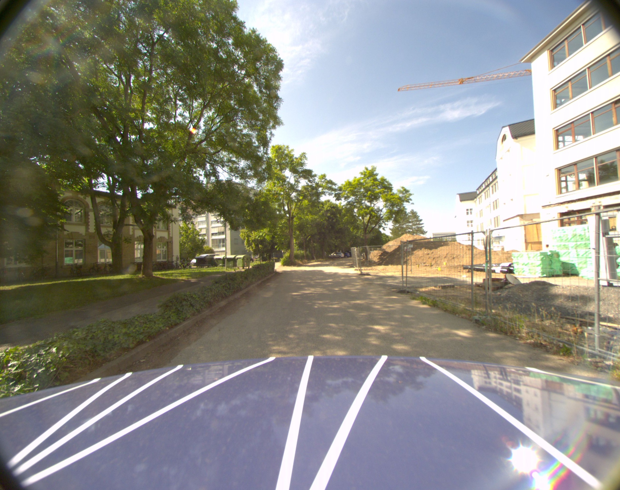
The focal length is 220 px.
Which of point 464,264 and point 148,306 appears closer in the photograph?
point 148,306

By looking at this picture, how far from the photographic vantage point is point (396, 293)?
897cm

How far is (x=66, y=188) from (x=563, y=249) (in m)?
20.5

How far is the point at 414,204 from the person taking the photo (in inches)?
949

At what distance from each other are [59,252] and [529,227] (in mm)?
53250

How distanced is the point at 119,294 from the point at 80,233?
54.0ft

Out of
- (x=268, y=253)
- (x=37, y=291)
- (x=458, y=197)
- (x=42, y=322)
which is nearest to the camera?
(x=42, y=322)

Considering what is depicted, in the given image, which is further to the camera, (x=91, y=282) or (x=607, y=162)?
(x=607, y=162)

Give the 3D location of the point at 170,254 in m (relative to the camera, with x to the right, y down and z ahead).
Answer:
(-16.71, 0.83, 25.86)

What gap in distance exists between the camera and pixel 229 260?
75.0 feet

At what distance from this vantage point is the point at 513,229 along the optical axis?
111ft

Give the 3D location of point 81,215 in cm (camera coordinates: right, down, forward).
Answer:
(-2347, -322, 2227)

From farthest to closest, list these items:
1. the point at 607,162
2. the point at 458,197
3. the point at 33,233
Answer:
the point at 458,197 → the point at 607,162 → the point at 33,233

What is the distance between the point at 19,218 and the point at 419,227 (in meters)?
86.0

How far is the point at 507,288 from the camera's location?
294 inches

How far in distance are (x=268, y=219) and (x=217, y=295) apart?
6037 millimetres

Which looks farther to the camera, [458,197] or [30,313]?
[458,197]

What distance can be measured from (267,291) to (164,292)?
13.8 feet

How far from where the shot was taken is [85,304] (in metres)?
7.11

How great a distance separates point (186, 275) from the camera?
1556 cm

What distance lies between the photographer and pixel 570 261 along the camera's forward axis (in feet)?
38.1

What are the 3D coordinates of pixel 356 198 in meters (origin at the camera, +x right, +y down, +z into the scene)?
(5.50, -5.96, 26.77)

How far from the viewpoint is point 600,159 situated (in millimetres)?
18330
